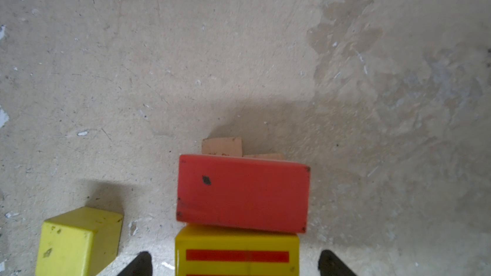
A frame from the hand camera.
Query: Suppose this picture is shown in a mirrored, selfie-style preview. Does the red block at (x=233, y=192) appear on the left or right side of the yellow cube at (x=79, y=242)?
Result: left
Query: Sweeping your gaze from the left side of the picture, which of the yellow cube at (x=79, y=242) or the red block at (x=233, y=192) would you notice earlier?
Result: the yellow cube
